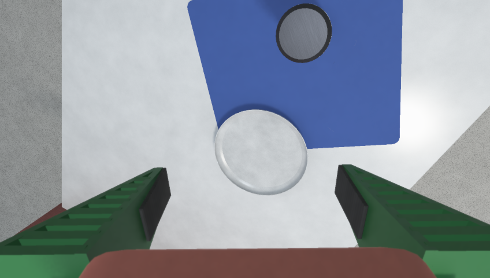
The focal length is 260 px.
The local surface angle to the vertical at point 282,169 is 90 degrees.
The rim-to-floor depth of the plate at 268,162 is 1 centimetre.
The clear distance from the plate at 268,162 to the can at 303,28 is 10 centimetres.
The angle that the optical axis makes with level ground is 60 degrees.
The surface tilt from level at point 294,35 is 0 degrees.
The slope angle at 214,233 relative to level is 0 degrees.
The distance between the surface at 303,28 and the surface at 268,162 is 27 centimetres.
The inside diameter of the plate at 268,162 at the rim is 17 centimetres.
